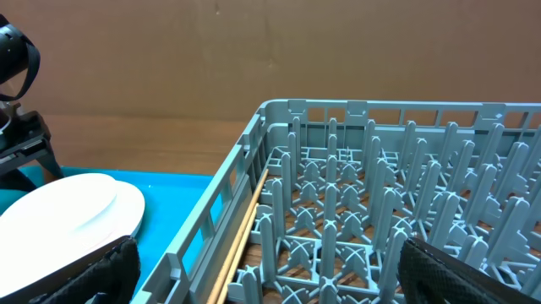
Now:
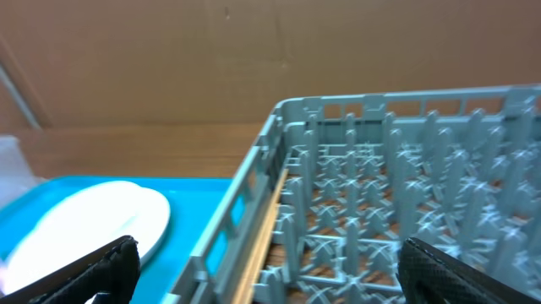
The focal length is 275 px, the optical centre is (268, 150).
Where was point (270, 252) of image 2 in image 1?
[247, 252]
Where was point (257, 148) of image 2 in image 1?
[239, 146]
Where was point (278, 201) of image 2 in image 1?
[257, 201]
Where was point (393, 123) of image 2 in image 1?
[375, 130]
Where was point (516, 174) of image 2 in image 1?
[484, 184]
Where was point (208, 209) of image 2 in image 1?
[186, 206]
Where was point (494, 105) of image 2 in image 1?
[468, 118]
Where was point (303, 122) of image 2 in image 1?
[287, 124]
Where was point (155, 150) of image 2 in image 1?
[134, 143]
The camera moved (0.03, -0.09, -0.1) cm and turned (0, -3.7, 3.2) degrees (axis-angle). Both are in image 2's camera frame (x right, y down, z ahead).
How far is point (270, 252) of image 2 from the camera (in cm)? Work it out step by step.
In image 1: (247, 252)
Lens distortion: small
Without the rotation = (247, 252) rotated by (0, 3.7, -3.2) degrees = (270, 252)
Disparity in x = 270 − 270 = 0 px, too small to triangulate
Depth ≈ 31.1 cm
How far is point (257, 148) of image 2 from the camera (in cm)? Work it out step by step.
In image 1: (239, 146)
Lens distortion: small
Without the rotation = (239, 146) rotated by (0, 3.7, -3.2) degrees = (257, 147)
Disparity in y = 147 − 148 = -1 px, too small to triangulate
Depth ≈ 32.4 cm
